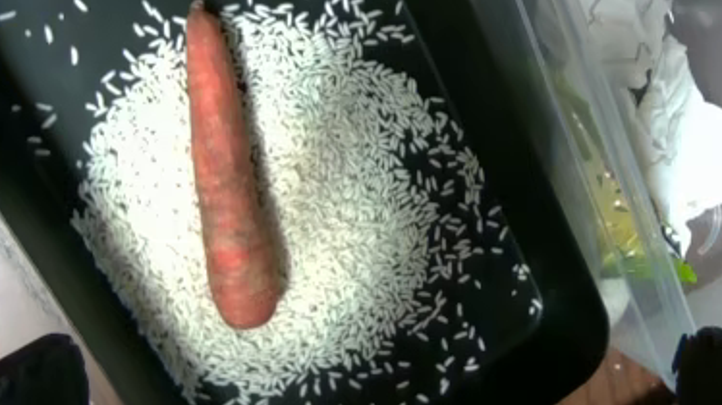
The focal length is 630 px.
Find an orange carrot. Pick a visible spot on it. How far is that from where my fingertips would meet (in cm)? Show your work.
Where the fingertips would meet: pixel (371, 365), depth ≈ 9.5 cm
Orange carrot: pixel (246, 288), depth ≈ 25.1 cm
Forward = object depth - fingertip depth = 25.1 - 9.5 = 15.6 cm
Right of the fingertips ≈ -5.2 cm
Down from the fingertips ≈ 2.4 cm
Distance = sqrt(forward^2 + right^2 + down^2) = sqrt(15.6^2 + (-5.2)^2 + 2.4^2) = 16.6 cm
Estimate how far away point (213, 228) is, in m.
0.25
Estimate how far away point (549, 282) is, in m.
0.31
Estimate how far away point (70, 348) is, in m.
0.09
